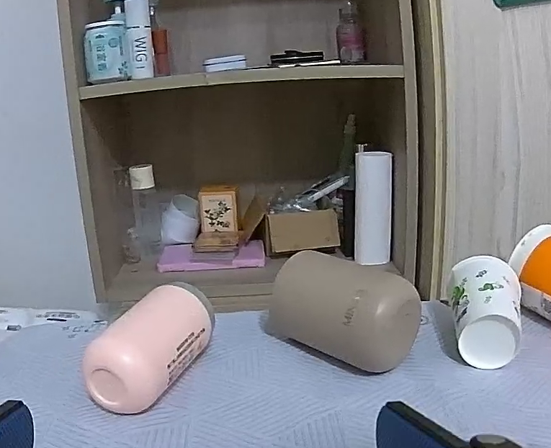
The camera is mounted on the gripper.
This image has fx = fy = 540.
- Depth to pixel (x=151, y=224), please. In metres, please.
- Approximately 0.919 metres
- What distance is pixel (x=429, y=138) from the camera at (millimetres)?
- Approximately 720 millimetres
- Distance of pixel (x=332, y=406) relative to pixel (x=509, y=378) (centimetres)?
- Approximately 14.4 centimetres
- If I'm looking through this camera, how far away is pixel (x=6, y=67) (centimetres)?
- Approximately 101.0 centimetres
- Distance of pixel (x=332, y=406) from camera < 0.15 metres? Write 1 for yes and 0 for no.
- 0
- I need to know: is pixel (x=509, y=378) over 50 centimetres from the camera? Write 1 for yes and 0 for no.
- 0
